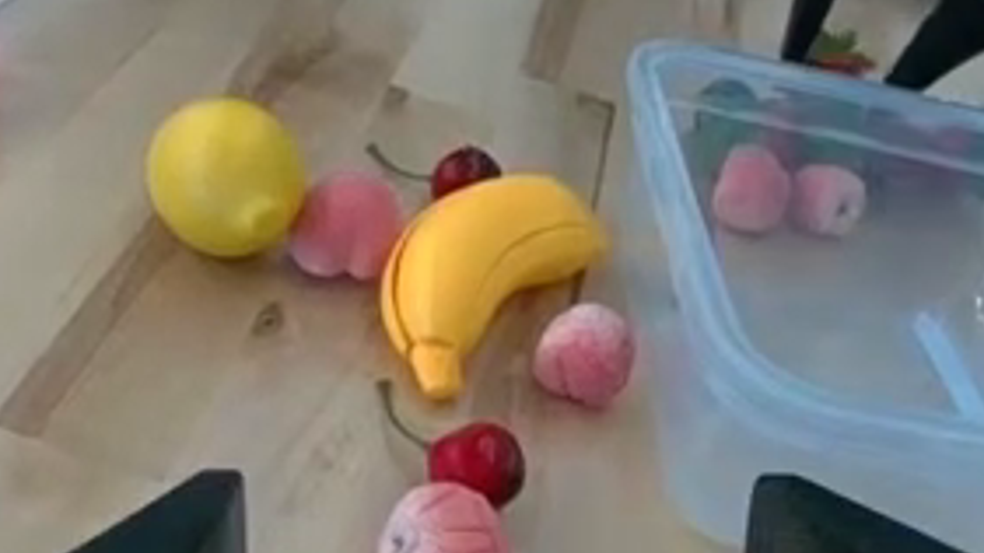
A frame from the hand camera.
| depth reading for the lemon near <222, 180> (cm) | 38 |
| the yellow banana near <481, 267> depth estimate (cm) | 38 |
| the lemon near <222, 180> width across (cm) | 6 |
